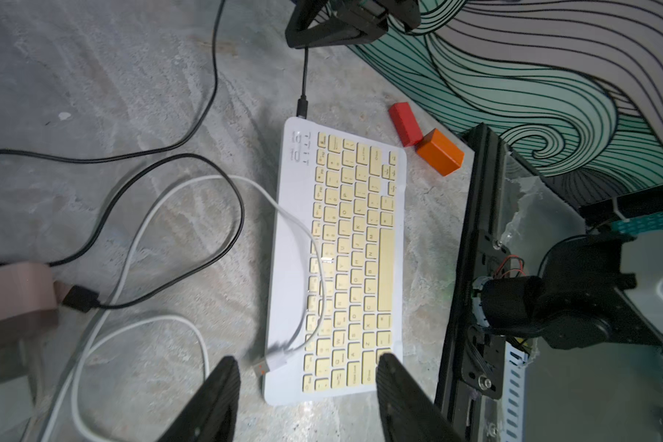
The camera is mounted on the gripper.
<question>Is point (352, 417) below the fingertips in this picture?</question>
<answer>yes</answer>
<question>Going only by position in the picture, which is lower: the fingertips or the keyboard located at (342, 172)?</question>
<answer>the fingertips</answer>
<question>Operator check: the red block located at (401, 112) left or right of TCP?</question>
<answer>right</answer>
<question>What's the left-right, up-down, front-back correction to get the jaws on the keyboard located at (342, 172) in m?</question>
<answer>0.038 to the right, 0.015 up and 0.197 forward</answer>
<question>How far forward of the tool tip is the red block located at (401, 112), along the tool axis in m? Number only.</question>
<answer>0.329</answer>
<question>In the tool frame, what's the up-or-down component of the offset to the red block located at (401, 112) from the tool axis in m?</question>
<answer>0.062 up</answer>
